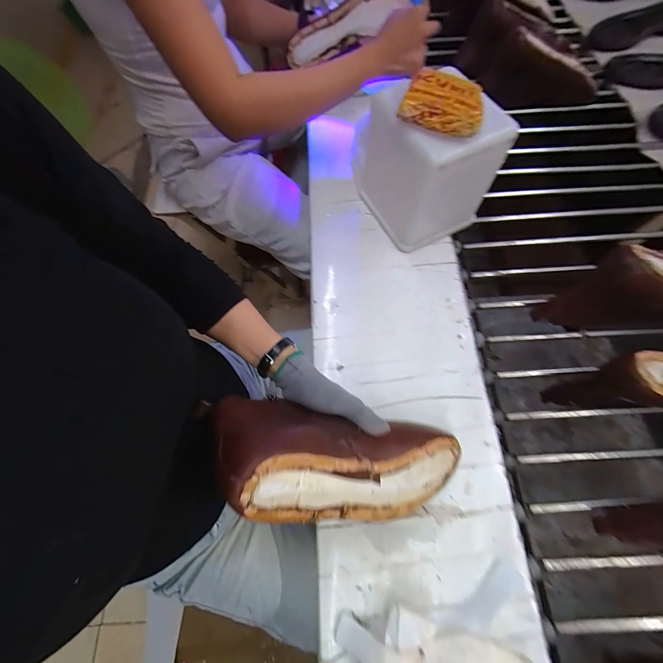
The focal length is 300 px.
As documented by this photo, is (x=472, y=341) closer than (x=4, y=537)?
Yes

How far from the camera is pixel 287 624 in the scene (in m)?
0.363

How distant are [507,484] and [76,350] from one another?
2.487 feet

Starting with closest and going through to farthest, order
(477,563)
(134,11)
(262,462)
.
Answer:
(262,462), (477,563), (134,11)

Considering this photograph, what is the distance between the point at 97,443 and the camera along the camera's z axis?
0.580 meters

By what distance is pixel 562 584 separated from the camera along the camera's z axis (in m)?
0.481

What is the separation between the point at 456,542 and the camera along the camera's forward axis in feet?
1.119

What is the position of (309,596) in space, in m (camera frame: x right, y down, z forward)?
(-0.027, 0.321, 0.362)

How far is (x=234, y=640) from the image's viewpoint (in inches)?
26.25

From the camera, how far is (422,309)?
44.6 centimetres

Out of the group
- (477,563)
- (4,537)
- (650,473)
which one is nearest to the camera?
(477,563)

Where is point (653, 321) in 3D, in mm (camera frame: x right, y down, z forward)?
(500, -15, 463)

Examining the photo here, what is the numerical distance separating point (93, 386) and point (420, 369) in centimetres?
62.4

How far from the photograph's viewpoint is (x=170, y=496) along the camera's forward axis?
59.3 centimetres

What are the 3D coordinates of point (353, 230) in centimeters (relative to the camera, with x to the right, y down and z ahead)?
(3.7, -17.1, 50.6)

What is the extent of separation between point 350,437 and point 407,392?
0.505 ft

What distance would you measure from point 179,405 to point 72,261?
1.101 ft

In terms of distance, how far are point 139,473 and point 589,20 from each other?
184.3cm

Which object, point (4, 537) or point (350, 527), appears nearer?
point (350, 527)

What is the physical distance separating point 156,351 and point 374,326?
0.465 metres

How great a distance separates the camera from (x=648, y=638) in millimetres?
407

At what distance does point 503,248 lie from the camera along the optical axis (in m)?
0.535
